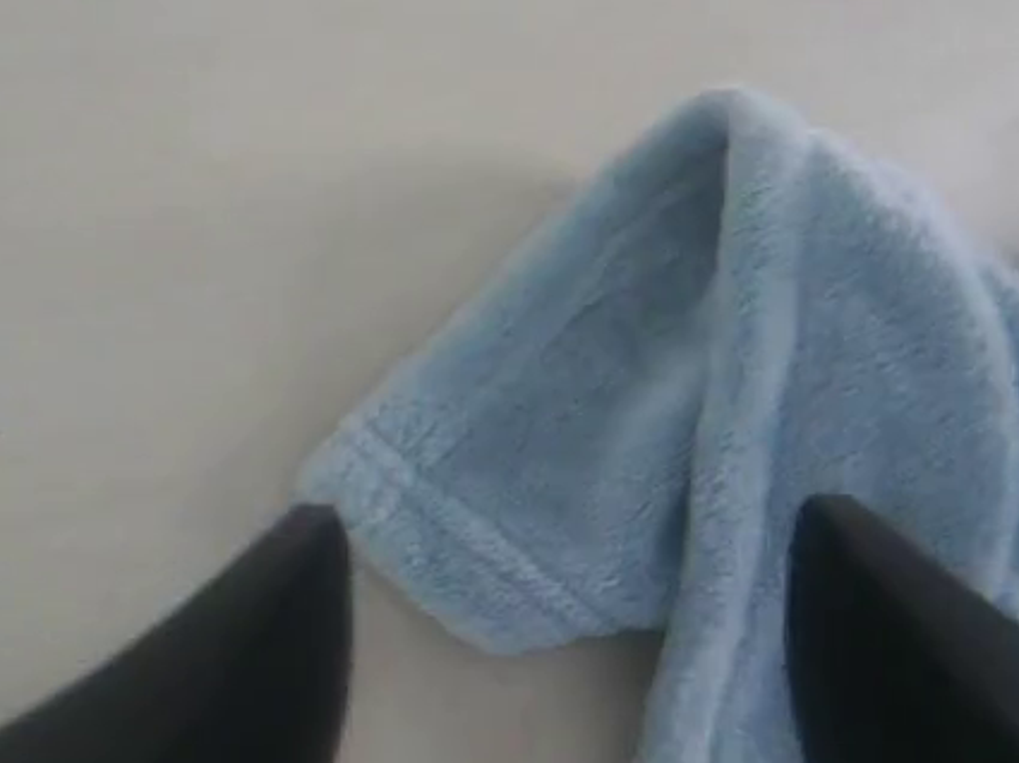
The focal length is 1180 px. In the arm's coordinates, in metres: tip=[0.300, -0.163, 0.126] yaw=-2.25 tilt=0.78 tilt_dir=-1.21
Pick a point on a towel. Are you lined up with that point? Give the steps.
Towel: at (754, 325)
Going straight down, the gripper lands at: (272, 660)
Error right in the image ≈ 0.095 m
Error up in the image ≈ 0.073 m
Image right, in the arm's axes = (cos(yaw), sin(yaw)) = (cos(-2.25), sin(-2.25)) = (-0.628, -0.778)
Image up, in the arm's axes = (-sin(yaw), cos(yaw)) = (0.778, -0.628)
Move = error right × image right + error up × image up = 0.095 × (-0.628, -0.778) + 0.073 × (0.778, -0.628) = (-0.003, -0.120) m
New position = tip + move = (0.300, -0.163) + (-0.003, -0.120) = (0.297, -0.283) m
Distance to move = √((-0.003)² + (-0.120)²) = 0.120 m
Lined up (within 0.02 m)? 0.120 ≥ 0.02, so no
